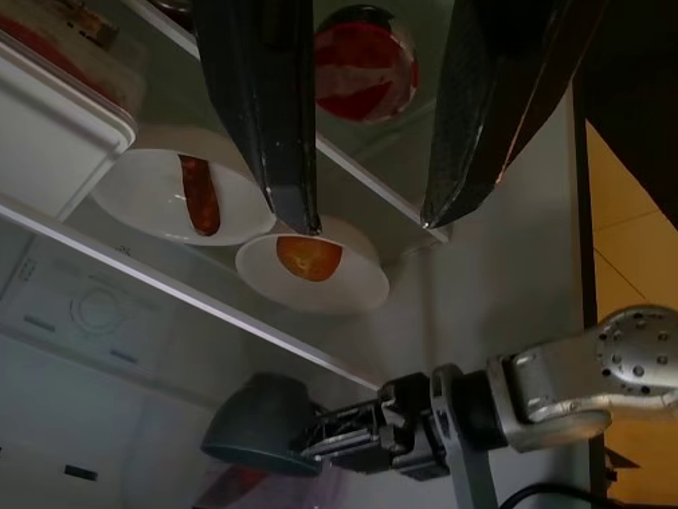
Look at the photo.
- how far away is the point at column 582, row 149 from the camera in this shot
Answer in a sentence.
- The point at column 582, row 149 appears at a camera distance of 55.3 cm.
- What distance separates the point at column 251, row 112 from the camera? Answer in a sentence.
- The point at column 251, row 112 has a depth from the camera of 7.4 cm.
- farther from camera: the point at column 552, row 27 or the point at column 238, row 216? Answer in a sentence.
- Measured from the camera, the farther of the point at column 552, row 27 and the point at column 238, row 216 is the point at column 238, row 216.
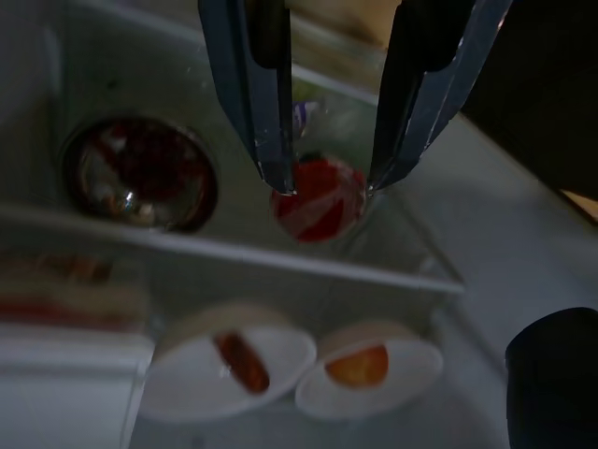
- how far away is the point at column 231, row 354 from the camera in this shot
Answer in a sentence.
- The point at column 231, row 354 appears at a camera distance of 37.5 cm.
- What distance separates the point at column 290, row 165 from the camera? Answer in a sentence.
- The point at column 290, row 165 has a depth from the camera of 9.0 cm.
- farther from camera: the point at column 95, row 262 or the point at column 160, row 148? Answer in a sentence.
- Measured from the camera, the farther of the point at column 95, row 262 and the point at column 160, row 148 is the point at column 160, row 148.
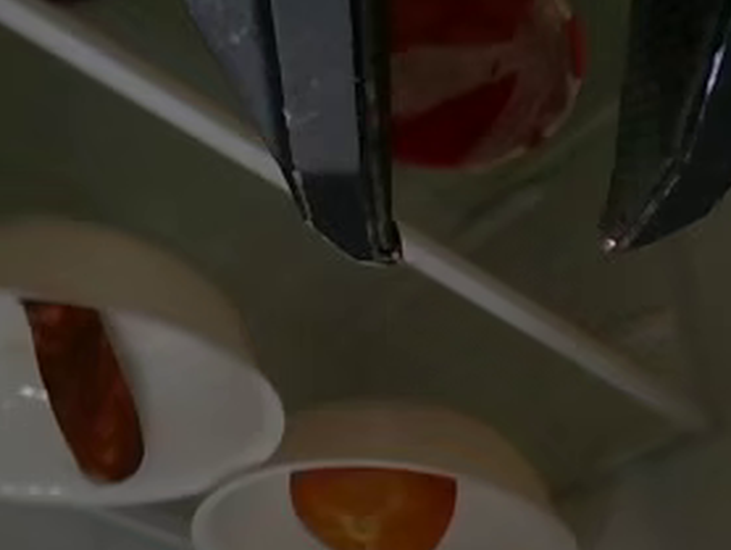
- how far away is the point at column 556, row 98 from the camera in this shot
Answer in a sentence.
- The point at column 556, row 98 appears at a camera distance of 52.0 cm.
- What distance separates the point at column 219, row 467 from the camera? Answer in a sentence.
- The point at column 219, row 467 has a depth from the camera of 41.5 cm.
- farther from camera: the point at column 345, row 32 or the point at column 9, row 364? Answer in a sentence.
- Measured from the camera, the farther of the point at column 345, row 32 and the point at column 9, row 364 is the point at column 9, row 364.
